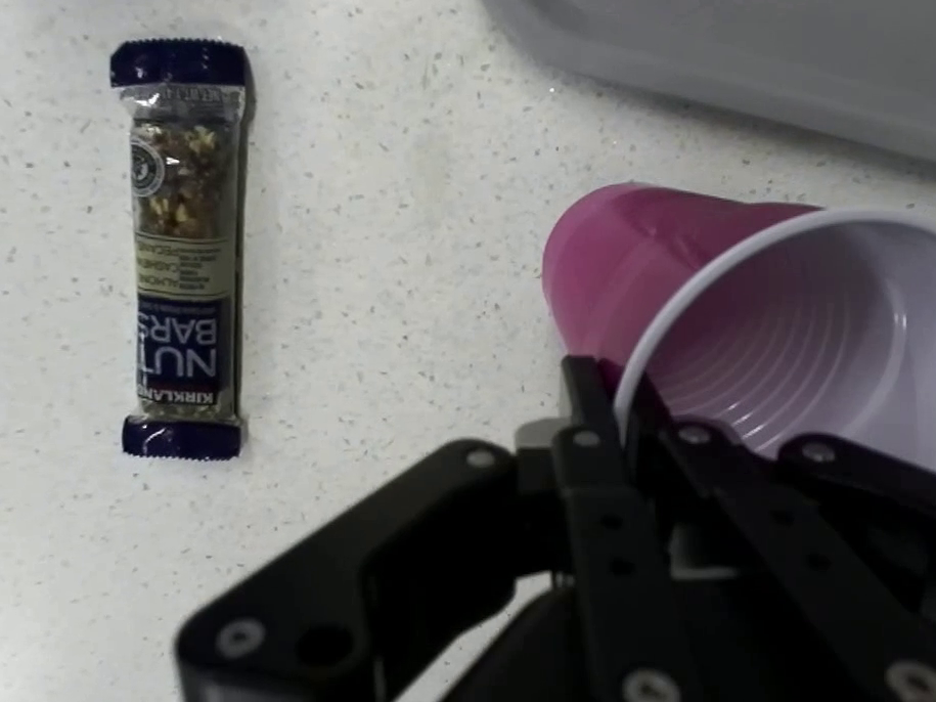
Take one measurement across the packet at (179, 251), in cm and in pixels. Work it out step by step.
True span ≈ 15.9 cm
Opposite edges: (179, 40), (179, 456)
Span in the image = 456 − 40 = 416 px
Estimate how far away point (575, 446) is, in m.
0.12
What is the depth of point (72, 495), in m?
0.33
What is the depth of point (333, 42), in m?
0.26
